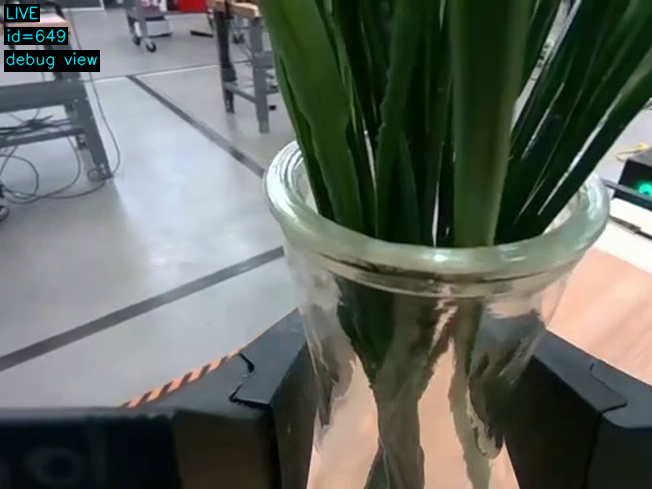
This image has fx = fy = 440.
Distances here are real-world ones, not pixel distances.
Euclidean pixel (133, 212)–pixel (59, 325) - 0.8 m
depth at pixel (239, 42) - 3.5 m
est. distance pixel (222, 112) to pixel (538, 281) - 3.9 m
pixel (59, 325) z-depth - 1.7 m
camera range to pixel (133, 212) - 2.4 m
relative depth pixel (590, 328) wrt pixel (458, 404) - 0.2 m
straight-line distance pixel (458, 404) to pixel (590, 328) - 0.2 m
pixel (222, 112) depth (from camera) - 3.7 m
